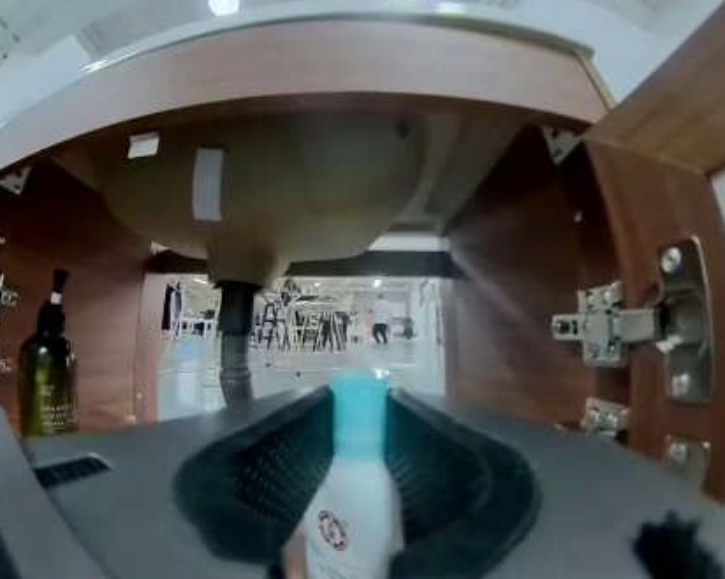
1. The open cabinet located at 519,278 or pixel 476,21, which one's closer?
Out of pixel 476,21 and the open cabinet located at 519,278, closest to the camera is pixel 476,21.
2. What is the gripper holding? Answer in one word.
Bottle
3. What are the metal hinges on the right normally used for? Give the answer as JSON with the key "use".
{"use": "letting a cabinet door swing open and shut"}
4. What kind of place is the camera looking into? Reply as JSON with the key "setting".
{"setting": "inside an open wooden cabinet under a sink"}
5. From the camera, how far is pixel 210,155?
In camera coordinates, pixel 210,155 has a depth of 17.3 centimetres.
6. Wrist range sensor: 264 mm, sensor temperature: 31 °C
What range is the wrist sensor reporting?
The wrist range sensor is reporting 264 mm.
